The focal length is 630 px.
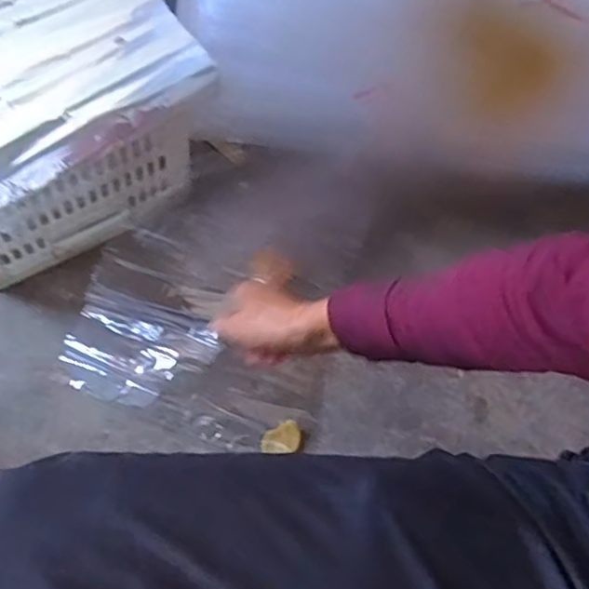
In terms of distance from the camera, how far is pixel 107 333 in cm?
83.1

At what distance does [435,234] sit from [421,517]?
60.5 centimetres

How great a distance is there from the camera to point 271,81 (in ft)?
2.588

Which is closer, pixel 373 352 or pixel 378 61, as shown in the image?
pixel 373 352

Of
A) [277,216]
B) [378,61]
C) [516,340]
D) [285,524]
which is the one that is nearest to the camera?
[285,524]

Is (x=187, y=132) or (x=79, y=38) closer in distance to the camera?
(x=79, y=38)

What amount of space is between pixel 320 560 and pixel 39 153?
0.499 m

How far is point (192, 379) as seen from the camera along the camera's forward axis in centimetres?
81.6

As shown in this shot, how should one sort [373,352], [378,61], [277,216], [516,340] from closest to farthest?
[516,340]
[373,352]
[378,61]
[277,216]

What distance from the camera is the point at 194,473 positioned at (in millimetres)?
414

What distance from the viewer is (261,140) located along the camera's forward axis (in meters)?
0.864

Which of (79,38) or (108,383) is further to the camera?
(108,383)

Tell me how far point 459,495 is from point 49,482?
0.269m

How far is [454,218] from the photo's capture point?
968mm

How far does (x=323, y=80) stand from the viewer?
2.625 feet

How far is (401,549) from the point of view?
0.398 m

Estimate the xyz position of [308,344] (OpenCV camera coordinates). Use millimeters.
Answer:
(11, 46, 593)

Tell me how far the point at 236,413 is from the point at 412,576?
0.453 meters

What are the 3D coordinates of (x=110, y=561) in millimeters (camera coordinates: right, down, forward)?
(-108, 156, 364)

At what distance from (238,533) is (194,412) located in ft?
1.423

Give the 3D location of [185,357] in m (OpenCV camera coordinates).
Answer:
(-0.144, 0.083, 0.818)

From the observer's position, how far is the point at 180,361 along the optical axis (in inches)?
32.12

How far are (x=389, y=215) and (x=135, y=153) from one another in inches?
15.09
